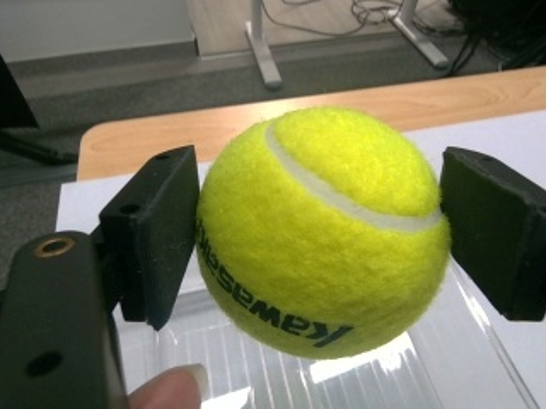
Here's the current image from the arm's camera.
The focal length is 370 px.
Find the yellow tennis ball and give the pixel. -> (x=321, y=230)
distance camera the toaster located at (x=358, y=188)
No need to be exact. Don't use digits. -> no toaster in view
